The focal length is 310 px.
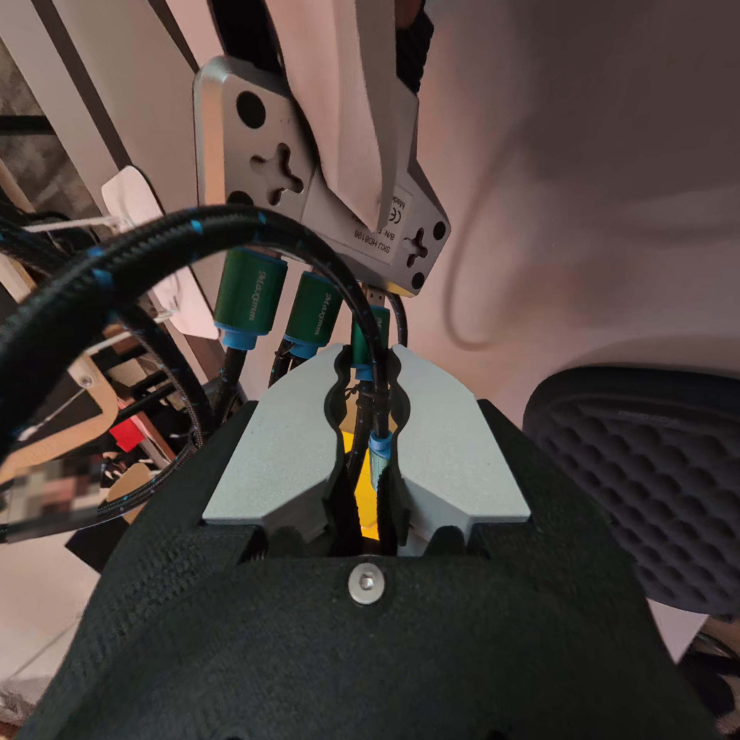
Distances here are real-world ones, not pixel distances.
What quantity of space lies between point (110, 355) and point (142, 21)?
155.5cm

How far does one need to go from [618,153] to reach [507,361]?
120 mm

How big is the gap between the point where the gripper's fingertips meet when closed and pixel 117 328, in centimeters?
162.1

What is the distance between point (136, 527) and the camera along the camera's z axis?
0.061 metres

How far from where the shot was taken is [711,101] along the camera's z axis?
11.4cm

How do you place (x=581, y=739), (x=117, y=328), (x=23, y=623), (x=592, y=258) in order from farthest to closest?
(x=23, y=623) → (x=117, y=328) → (x=592, y=258) → (x=581, y=739)

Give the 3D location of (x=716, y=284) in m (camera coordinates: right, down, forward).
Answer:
(0.153, -0.038, 0.137)

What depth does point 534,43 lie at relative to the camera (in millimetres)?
132

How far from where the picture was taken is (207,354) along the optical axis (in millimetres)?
539

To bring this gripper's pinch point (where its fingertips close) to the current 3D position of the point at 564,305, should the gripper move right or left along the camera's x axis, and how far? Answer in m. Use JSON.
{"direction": "right", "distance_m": 0.111}

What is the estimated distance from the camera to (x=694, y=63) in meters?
0.112

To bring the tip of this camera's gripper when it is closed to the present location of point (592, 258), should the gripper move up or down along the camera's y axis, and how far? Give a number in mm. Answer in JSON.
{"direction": "up", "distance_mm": 47}

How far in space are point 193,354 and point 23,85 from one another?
287.5 cm

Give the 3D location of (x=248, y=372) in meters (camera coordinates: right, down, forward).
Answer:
(-0.187, 0.004, 0.478)

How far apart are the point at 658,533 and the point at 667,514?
20mm

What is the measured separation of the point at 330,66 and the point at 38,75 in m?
0.599

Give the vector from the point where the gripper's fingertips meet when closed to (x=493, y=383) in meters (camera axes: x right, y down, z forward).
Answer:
(0.093, 0.020, 0.087)

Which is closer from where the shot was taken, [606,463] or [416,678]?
[416,678]

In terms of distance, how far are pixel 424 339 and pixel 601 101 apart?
0.157 meters

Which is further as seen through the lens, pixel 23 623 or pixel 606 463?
pixel 23 623

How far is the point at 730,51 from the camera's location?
0.350ft

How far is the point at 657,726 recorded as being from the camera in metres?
0.037

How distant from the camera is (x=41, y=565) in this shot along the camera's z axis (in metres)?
3.592

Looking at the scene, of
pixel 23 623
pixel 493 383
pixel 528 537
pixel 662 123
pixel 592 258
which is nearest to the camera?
pixel 528 537

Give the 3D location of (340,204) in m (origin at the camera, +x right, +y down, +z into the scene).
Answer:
(-0.009, -0.053, 0.099)

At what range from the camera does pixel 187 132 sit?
0.933 feet

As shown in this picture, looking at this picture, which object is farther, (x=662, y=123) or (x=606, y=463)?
(x=606, y=463)
